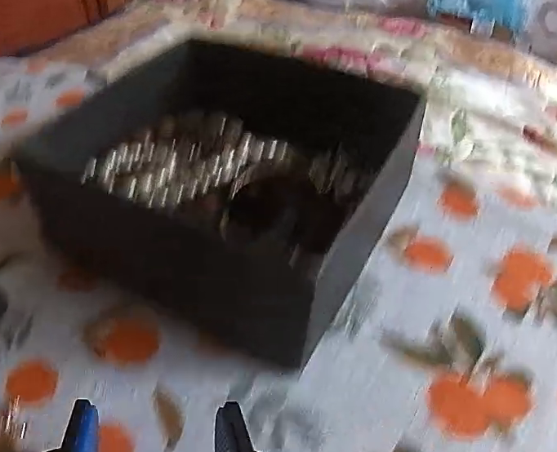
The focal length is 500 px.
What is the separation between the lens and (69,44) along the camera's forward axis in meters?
0.972

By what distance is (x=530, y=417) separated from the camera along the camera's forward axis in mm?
163

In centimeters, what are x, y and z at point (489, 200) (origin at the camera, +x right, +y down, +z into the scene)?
(11.3, -1.6, 25.1)

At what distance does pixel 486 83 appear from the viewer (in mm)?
1047

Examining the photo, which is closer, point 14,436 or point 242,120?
point 14,436

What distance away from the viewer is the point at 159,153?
21.7 cm

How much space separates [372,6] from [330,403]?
200.1 centimetres

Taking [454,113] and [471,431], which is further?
[454,113]

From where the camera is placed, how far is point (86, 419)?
3.88 inches

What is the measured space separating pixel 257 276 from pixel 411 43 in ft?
3.840

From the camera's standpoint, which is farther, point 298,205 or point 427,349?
point 298,205

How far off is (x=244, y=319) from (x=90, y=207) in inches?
2.59

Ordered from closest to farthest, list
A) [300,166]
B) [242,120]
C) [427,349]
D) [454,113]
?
1. [427,349]
2. [300,166]
3. [242,120]
4. [454,113]

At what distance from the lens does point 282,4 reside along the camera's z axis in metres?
1.296

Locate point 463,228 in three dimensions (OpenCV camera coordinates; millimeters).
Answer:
(91, -1, 234)

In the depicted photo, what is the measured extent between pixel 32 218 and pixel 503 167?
76.3 cm

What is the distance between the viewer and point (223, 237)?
14.2 centimetres

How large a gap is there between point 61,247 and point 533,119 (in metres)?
1.013

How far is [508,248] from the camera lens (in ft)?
0.742

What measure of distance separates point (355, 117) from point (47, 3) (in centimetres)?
113.1

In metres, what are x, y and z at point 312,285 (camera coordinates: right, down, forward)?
(0.009, 0.016, 0.136)

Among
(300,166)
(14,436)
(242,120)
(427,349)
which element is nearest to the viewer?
(14,436)

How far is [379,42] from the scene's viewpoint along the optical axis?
1158mm
